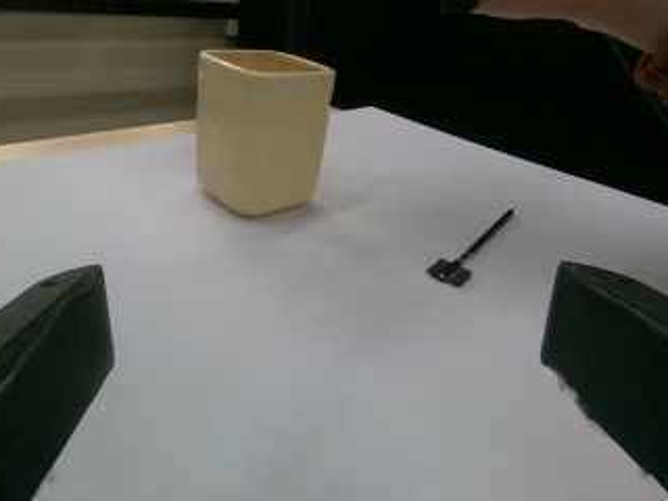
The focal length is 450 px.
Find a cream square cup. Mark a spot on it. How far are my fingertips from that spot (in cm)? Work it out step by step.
Where the fingertips would meet: pixel (320, 281), depth: about 11.4 cm
Cream square cup: pixel (261, 130), depth: about 31.2 cm
Forward = object depth - fingertip depth = 31.2 - 11.4 = 19.8 cm
Right of the fingertips: about -2.4 cm
Down from the fingertips: about -9.1 cm
Total distance = sqrt(forward^2 + right^2 + down^2) = sqrt(19.8^2 + (-2.4)^2 + (-9.1)^2) = 21.9 cm
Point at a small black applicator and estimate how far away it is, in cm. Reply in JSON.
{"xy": [470, 251], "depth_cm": 34.7}
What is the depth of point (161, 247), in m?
0.308
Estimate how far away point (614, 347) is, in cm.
7.3
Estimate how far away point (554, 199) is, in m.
0.469
